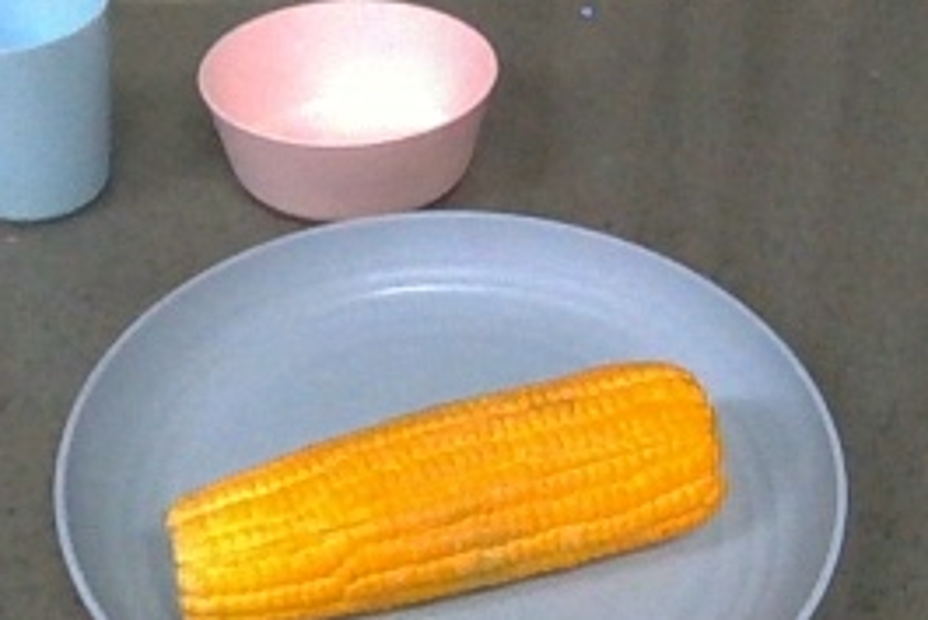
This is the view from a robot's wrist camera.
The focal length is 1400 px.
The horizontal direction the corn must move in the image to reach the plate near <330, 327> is left.
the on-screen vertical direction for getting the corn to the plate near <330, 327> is up
